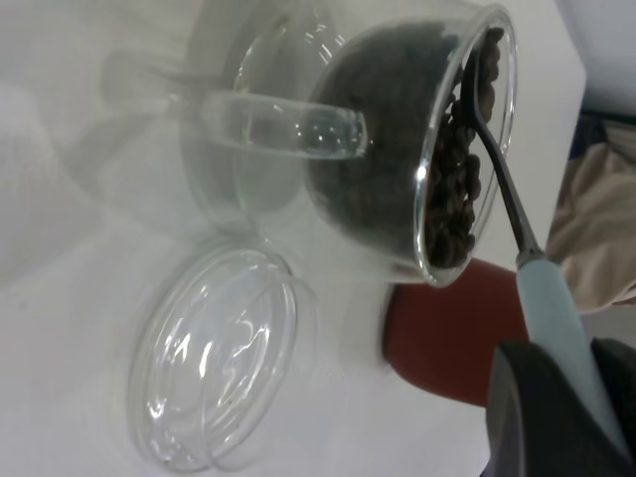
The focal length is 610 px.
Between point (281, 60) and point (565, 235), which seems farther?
point (565, 235)

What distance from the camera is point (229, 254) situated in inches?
9.05

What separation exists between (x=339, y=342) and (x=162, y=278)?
15.6 cm

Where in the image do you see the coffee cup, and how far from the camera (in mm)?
(397, 149), 170 mm

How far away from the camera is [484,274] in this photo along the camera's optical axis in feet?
1.25

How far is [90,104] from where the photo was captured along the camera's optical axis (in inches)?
6.39

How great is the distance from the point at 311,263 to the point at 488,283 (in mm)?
138

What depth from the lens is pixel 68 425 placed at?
182 mm

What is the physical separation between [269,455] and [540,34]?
467mm

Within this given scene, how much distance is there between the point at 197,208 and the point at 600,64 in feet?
2.84

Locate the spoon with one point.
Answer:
(552, 308)

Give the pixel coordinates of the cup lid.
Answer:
(214, 369)

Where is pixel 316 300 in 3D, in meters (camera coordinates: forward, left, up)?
(0.302, 0.004, -0.027)

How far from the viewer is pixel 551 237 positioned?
3.613 ft

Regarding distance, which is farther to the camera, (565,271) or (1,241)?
(565,271)

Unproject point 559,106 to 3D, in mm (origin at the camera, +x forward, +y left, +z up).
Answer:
(748, -286, 170)

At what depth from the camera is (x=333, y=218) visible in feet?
0.66

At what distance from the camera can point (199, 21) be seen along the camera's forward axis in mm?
191

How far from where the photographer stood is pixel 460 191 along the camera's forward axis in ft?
0.72

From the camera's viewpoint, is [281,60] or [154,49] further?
[281,60]
